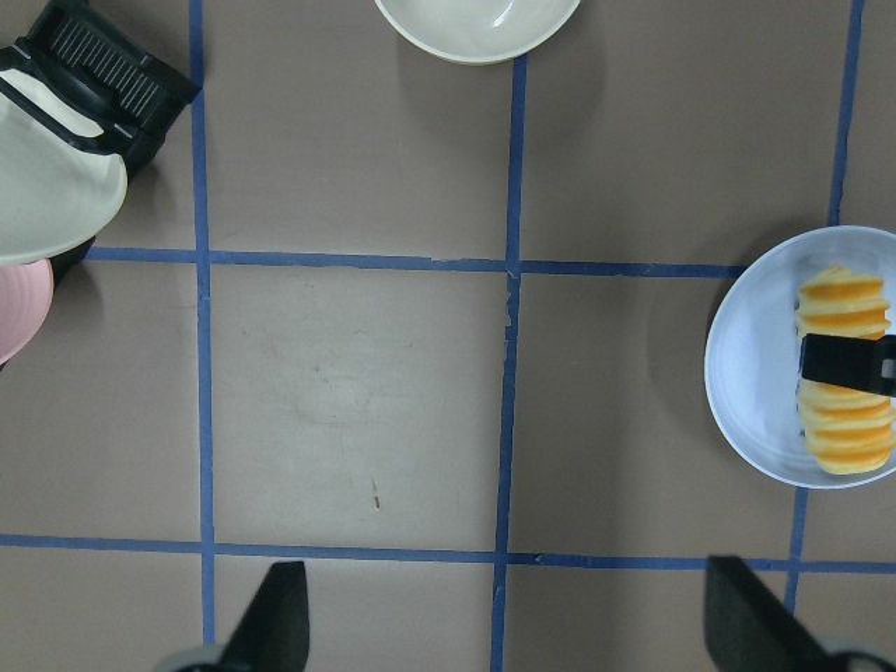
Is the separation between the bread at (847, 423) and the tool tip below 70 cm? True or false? true
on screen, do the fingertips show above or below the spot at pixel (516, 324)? below
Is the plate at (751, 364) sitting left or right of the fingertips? right
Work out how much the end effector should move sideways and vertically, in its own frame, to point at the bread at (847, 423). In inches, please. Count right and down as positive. 10.7, 1.5
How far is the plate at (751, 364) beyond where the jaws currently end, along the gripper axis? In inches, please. 13.9
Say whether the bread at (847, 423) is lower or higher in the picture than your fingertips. higher
